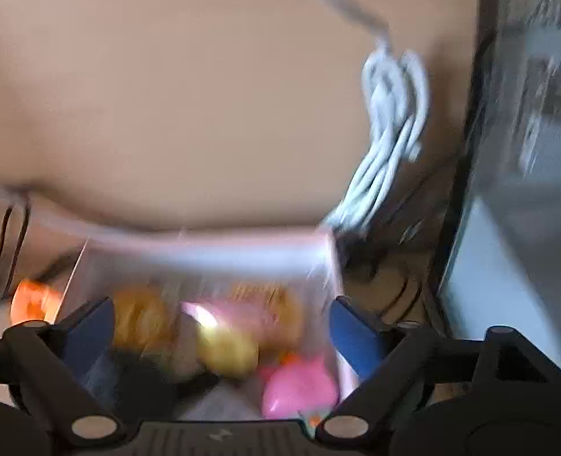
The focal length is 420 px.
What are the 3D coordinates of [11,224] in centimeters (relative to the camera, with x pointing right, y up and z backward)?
(-25.5, 0.0, -35.5)

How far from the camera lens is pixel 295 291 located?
0.323m

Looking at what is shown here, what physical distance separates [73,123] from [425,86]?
257 mm

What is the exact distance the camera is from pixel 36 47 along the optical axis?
0.840 feet

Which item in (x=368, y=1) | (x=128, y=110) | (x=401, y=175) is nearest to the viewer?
(x=368, y=1)

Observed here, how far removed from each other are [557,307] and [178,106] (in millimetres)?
280

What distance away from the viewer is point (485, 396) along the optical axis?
2.59 inches

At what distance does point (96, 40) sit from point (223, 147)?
12.6 cm

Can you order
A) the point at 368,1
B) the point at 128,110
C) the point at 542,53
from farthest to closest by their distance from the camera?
1. the point at 128,110
2. the point at 368,1
3. the point at 542,53

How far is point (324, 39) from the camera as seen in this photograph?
0.276 m

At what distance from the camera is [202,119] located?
1.016 ft

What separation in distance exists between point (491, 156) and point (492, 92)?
1.73 inches

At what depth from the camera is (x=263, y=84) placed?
295 millimetres

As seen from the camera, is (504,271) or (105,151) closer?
(504,271)

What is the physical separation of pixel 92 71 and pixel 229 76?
10.0 cm

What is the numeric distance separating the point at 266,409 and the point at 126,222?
0.678 ft

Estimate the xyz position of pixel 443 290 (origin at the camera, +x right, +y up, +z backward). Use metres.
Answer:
(0.126, -0.048, -0.313)

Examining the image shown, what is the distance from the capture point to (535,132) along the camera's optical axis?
9.73 inches

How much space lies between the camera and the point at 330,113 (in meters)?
0.314

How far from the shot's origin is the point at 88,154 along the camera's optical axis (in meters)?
0.320

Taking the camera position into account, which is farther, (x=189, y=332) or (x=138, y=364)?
(x=189, y=332)

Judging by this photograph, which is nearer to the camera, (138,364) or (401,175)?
(138,364)

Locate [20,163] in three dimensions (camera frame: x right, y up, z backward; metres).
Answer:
(-0.221, 0.053, -0.318)
